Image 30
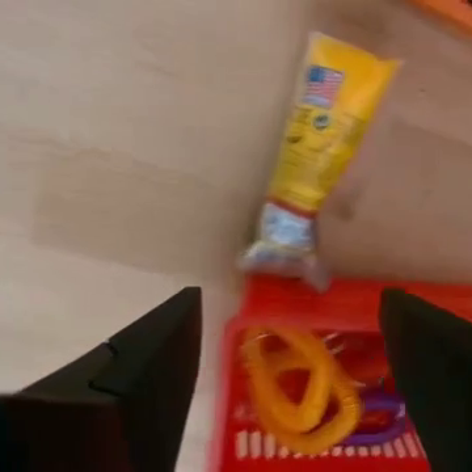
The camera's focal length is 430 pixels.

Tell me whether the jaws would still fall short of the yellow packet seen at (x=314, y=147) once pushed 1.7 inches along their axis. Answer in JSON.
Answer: {"answer": true}
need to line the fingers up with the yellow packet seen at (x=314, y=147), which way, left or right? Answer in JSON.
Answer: {"answer": "right"}
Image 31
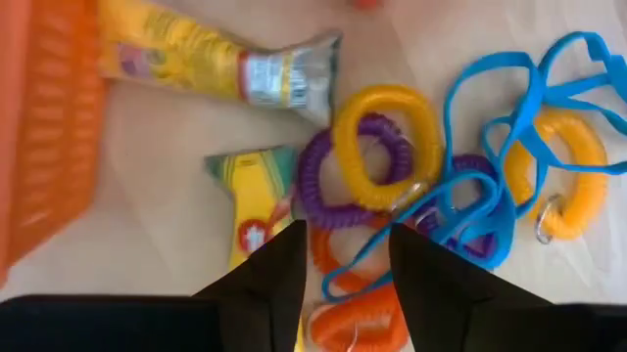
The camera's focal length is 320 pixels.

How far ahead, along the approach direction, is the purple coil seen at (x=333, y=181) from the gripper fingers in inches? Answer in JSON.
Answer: {"answer_in": 1.8}
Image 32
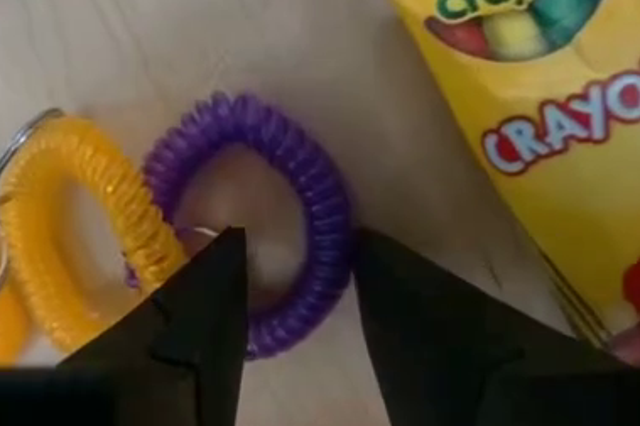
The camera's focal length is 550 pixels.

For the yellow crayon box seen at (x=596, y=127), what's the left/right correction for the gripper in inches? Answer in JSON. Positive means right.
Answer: {"right_in": 1.4}
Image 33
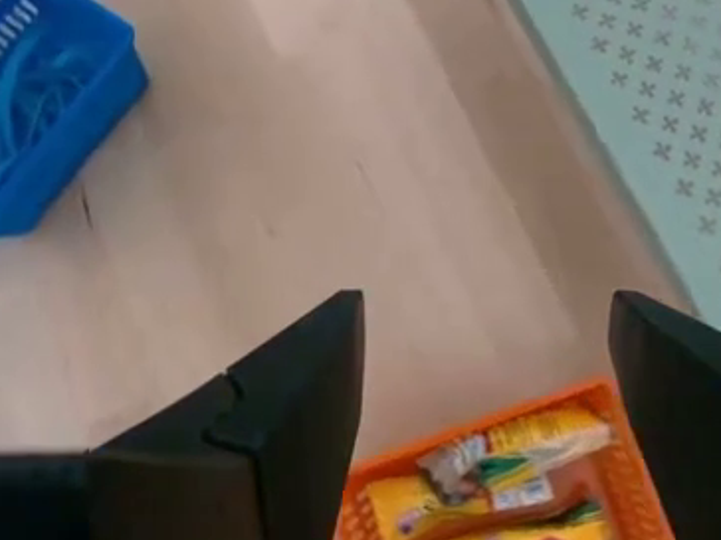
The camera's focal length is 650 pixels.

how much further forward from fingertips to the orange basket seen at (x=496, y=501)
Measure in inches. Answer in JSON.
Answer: {"answer_in": 6.2}
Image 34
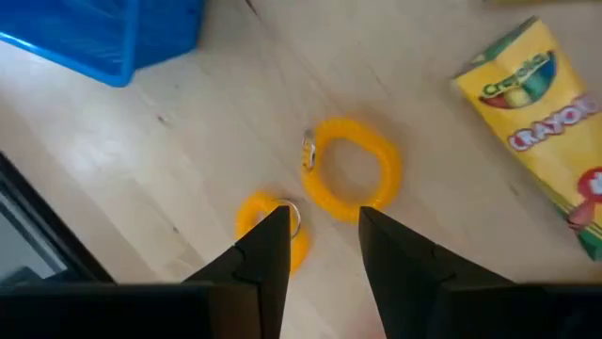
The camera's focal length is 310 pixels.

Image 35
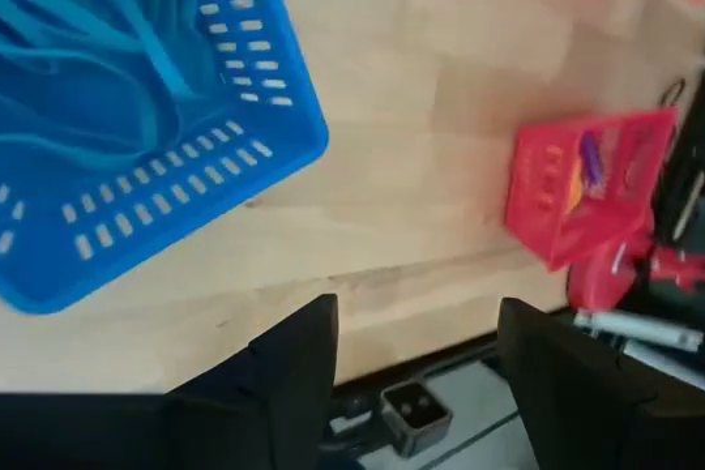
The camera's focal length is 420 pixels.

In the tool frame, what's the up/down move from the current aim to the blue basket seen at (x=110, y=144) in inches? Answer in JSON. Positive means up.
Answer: {"up_in": 1.3}
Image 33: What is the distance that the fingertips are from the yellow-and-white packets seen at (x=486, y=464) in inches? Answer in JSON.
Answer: {"answer_in": 9.1}
